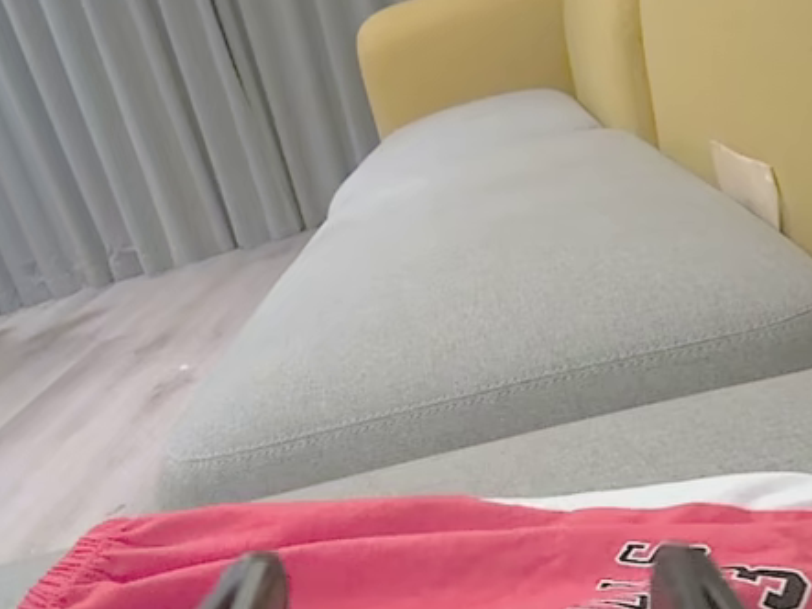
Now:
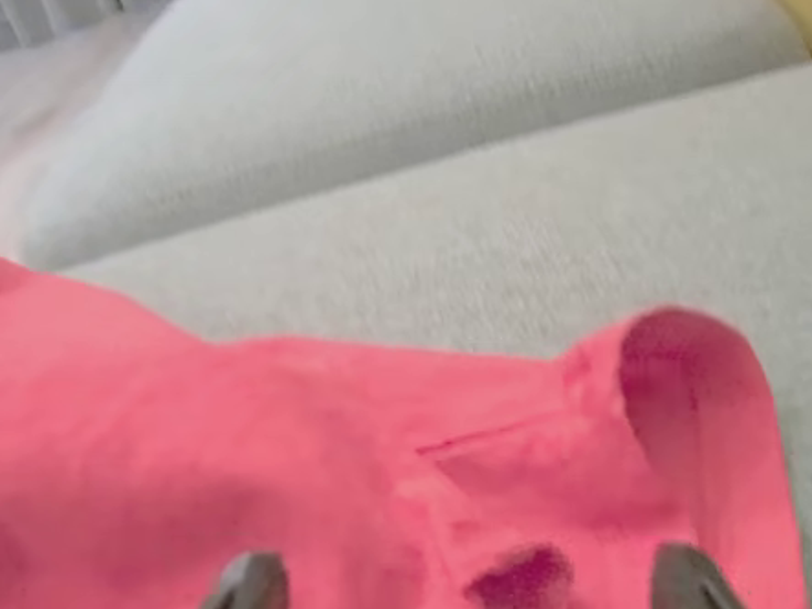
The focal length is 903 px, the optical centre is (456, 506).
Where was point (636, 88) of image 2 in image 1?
[716, 358]
